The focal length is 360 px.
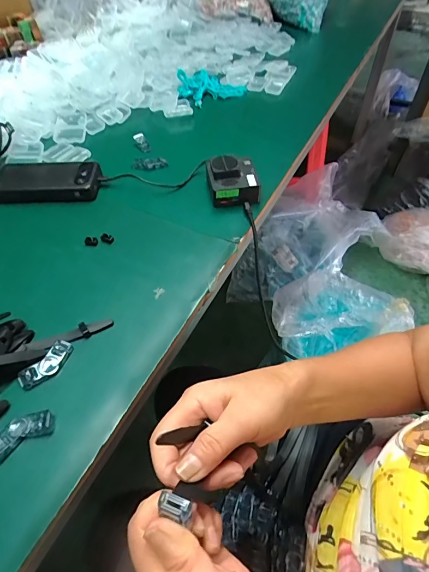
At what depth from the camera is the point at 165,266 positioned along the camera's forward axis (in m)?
0.472

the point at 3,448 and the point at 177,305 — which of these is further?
the point at 177,305

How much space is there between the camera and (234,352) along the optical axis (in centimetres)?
106.4

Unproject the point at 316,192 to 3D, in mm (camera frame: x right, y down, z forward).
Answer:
(397, -361, 1379)

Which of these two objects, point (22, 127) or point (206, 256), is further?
point (22, 127)

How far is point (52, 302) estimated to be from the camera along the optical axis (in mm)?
446

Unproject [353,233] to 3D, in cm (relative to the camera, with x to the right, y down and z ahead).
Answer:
(47.6, -17.8, 121.4)

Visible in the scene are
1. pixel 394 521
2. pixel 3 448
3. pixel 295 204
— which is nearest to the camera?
pixel 394 521

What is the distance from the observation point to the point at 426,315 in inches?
48.18

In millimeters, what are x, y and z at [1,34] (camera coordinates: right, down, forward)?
(-557, -656, 928)

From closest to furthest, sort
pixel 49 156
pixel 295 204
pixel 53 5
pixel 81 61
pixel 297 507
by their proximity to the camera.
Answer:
pixel 297 507 → pixel 49 156 → pixel 81 61 → pixel 53 5 → pixel 295 204

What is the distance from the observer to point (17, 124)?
642mm

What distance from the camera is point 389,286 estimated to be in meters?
1.375

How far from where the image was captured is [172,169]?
0.785 meters

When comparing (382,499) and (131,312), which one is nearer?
(382,499)

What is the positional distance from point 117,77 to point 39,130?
0.232 meters

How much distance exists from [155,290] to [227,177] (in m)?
0.204

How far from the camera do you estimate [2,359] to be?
1.175 feet

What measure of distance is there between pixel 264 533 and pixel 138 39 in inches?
42.47

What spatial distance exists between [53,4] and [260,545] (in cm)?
133.7

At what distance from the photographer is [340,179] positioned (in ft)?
5.001

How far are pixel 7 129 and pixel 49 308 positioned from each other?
38.0 cm

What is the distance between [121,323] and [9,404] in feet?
0.446
